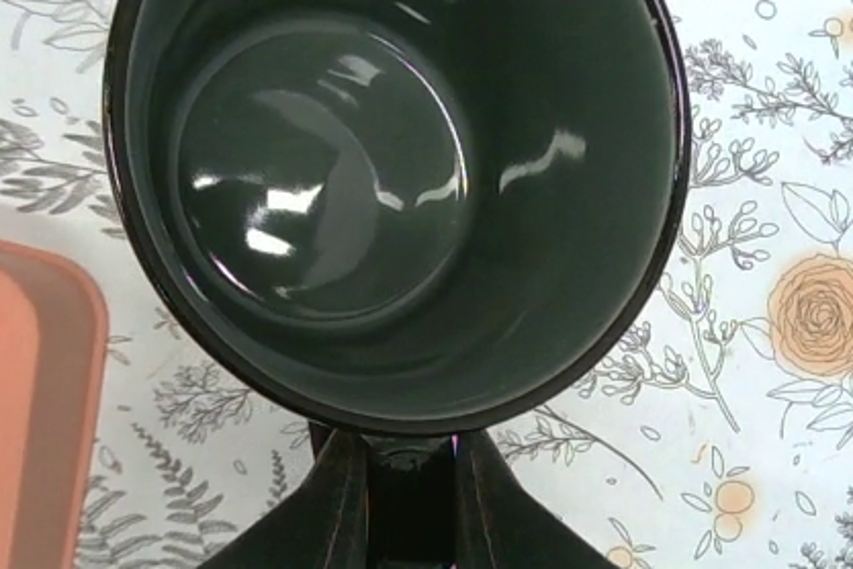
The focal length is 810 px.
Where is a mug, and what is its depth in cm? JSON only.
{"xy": [397, 138], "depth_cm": 16.5}
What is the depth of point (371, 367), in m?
0.149
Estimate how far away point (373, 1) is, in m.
0.151
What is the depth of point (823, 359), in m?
0.258
